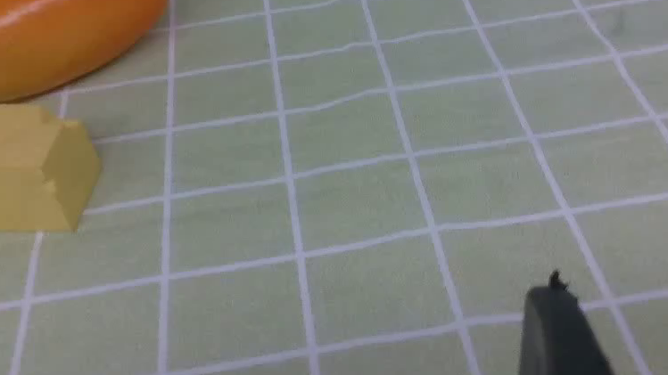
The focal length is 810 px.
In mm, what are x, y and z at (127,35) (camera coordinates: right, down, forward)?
(-94, -70, 365)

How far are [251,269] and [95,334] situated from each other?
0.188 ft

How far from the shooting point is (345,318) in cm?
27.2

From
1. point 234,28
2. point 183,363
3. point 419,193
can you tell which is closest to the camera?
point 183,363

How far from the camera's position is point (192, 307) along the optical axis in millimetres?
282

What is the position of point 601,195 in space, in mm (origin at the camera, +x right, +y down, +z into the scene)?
(97, 3, 297)

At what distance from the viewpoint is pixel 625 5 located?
1.219 feet

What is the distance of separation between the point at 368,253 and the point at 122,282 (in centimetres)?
8.9

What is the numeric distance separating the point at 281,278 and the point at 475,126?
10.4cm

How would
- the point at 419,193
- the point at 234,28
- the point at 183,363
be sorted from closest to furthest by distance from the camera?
the point at 183,363 → the point at 419,193 → the point at 234,28

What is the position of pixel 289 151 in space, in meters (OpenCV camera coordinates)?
(-0.018, -0.015, 0.329)

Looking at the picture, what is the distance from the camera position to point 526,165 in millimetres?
311

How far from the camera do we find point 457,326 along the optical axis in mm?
266

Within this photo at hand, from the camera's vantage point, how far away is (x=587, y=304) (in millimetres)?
266

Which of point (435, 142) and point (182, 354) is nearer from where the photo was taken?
point (182, 354)

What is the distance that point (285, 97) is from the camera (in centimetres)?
35.3

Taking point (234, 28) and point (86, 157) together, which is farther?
point (234, 28)

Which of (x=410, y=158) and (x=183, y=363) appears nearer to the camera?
(x=183, y=363)

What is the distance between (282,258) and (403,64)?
0.382 ft

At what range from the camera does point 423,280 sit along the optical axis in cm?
28.0

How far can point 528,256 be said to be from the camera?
28.2 centimetres

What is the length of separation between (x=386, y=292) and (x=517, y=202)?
0.203 ft

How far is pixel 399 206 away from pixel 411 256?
0.024 meters
